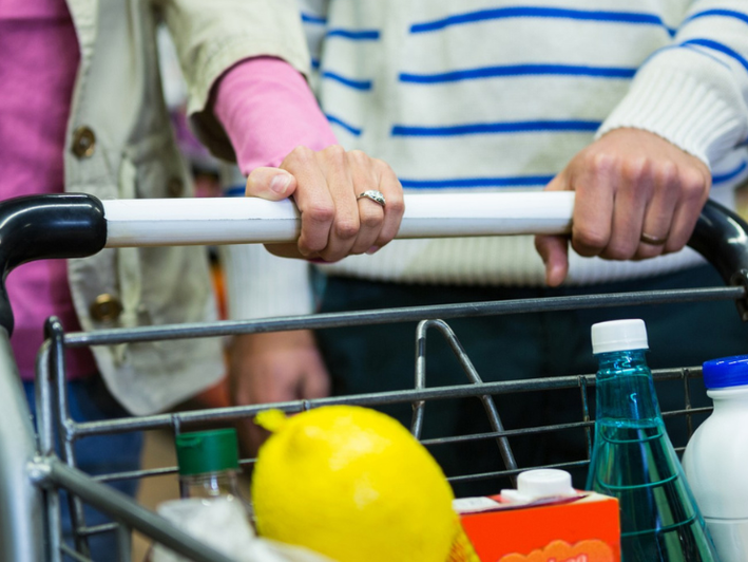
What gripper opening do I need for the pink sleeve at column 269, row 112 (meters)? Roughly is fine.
0.08 meters, roughly.
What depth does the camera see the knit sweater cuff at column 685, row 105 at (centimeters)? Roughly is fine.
Estimated at 93 centimeters.
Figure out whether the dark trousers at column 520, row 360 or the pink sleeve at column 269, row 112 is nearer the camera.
Closer: the pink sleeve
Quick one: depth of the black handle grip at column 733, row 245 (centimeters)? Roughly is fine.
I'd say 83 centimeters.
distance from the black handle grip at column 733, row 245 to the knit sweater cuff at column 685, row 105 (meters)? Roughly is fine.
approx 0.14 meters
